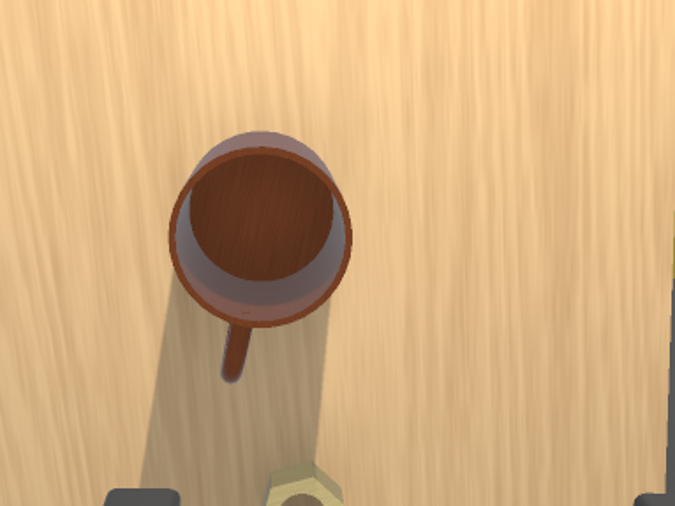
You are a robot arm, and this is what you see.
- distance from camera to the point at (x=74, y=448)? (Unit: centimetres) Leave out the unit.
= 49.9
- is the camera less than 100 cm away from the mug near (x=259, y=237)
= Yes.
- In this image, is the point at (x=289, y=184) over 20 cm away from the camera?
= Yes.
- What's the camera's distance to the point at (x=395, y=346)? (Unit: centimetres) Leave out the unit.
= 50.0
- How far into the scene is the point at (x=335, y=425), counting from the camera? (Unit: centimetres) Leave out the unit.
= 50.7
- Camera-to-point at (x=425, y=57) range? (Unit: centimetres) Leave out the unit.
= 47.2
